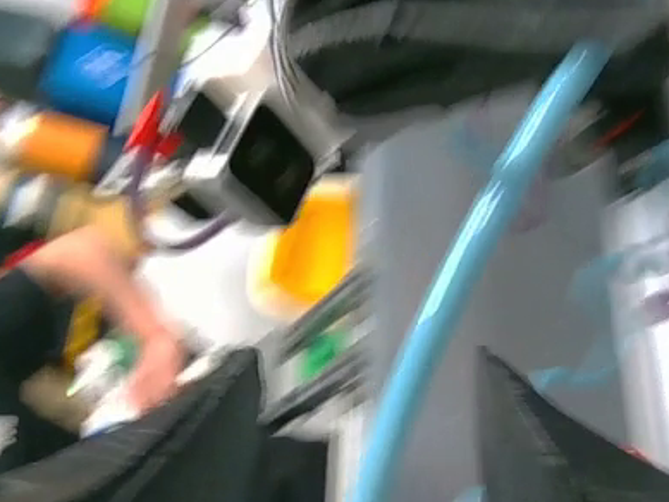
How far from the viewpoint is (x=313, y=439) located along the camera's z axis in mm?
1077

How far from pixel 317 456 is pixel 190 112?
0.89 metres

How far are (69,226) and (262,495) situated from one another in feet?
5.25

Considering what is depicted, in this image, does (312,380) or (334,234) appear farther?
(334,234)

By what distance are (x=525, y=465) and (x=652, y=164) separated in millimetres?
471

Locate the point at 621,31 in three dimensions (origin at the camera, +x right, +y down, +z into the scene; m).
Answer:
(0.072, -0.055, 0.167)

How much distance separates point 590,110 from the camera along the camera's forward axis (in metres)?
0.58

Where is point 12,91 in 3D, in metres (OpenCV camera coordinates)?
(-1.132, -0.559, 2.499)

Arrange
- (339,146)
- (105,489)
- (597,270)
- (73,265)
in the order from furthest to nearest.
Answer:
(73,265)
(597,270)
(339,146)
(105,489)

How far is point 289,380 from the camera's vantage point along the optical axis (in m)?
1.07

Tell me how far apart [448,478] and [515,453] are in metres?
0.52

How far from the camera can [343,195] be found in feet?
5.20

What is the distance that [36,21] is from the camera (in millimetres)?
2508

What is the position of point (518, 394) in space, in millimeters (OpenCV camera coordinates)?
(31, 24, 109)

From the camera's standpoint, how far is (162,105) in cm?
26.8

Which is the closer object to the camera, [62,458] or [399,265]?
[62,458]

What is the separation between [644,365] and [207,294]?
6.973 feet

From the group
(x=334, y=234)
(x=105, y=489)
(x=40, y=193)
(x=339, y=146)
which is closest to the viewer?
(x=105, y=489)

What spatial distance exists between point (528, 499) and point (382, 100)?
0.17m

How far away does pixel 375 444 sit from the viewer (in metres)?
0.18

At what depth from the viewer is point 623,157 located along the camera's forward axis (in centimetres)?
53.1

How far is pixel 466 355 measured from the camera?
66.1cm
